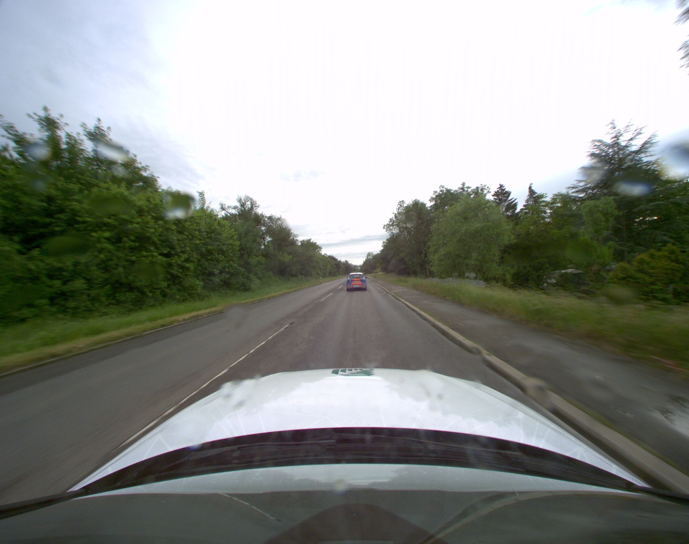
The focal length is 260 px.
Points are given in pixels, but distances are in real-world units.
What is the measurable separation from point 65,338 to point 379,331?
904cm

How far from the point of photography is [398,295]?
599 inches

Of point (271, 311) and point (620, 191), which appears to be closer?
point (271, 311)

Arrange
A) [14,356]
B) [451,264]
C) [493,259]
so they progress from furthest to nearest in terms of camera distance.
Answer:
[451,264] → [493,259] → [14,356]

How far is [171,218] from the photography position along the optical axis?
1401cm

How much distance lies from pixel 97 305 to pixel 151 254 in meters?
3.45

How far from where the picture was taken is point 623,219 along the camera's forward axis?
1966 cm

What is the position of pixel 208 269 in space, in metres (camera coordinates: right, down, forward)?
(-9.82, -0.08, 18.03)

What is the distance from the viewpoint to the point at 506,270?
16.0m

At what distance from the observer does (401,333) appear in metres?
6.31

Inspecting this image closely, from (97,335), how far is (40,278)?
3.93 m

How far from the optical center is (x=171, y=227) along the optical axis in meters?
13.9

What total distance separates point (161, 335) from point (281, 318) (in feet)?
11.2

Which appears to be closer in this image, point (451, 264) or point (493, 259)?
point (493, 259)

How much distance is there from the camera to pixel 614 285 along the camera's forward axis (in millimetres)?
16139

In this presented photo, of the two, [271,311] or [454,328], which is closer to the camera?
[454,328]

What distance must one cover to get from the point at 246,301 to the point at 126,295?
540cm

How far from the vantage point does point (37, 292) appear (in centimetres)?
877

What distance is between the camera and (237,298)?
17.9 m

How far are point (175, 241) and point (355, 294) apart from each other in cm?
1141

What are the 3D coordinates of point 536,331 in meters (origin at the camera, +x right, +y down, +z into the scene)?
(4.13, 1.33, 5.69)

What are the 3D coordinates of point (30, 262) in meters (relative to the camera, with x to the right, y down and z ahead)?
(-10.70, -0.26, 8.65)

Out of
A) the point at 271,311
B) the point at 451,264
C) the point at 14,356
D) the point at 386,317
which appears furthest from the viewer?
the point at 451,264
